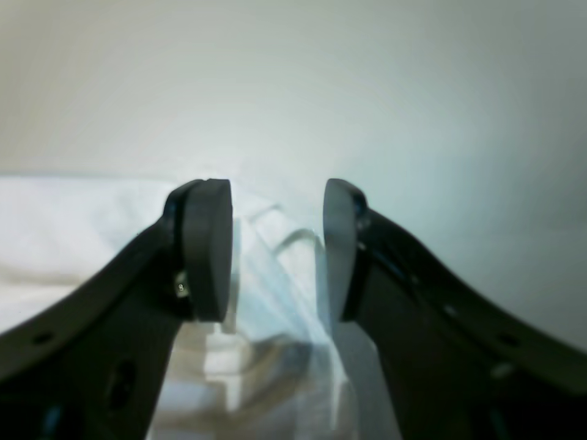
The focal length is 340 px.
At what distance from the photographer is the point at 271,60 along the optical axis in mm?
198

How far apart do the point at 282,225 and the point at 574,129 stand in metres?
0.191

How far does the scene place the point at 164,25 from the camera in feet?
0.649

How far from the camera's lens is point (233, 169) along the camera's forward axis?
182mm

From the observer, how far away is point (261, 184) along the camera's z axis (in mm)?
180

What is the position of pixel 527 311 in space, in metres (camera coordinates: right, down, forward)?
(0.126, 0.050, 0.179)

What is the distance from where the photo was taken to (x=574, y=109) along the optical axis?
20.7cm

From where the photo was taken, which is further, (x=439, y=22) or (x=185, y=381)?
(x=439, y=22)

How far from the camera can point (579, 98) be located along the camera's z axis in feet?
0.687

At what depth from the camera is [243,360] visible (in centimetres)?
14.8

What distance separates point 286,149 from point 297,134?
1.1cm

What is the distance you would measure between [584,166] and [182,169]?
0.774 ft

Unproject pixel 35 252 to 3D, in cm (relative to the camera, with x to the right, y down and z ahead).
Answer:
(-12.4, 1.6, 16.0)

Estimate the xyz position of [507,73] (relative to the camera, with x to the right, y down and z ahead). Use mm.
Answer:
(134, -92, 208)

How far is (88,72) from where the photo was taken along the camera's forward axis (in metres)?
0.191

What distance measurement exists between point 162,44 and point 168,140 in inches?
2.38

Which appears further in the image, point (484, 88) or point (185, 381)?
point (484, 88)

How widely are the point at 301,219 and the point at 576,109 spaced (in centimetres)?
19.0

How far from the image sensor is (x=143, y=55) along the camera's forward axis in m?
0.194

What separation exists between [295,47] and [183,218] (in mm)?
157

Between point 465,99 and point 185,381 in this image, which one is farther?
point 465,99
